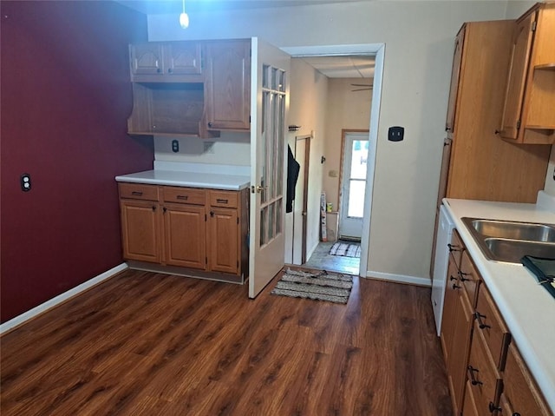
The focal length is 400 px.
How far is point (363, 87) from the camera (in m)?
6.883
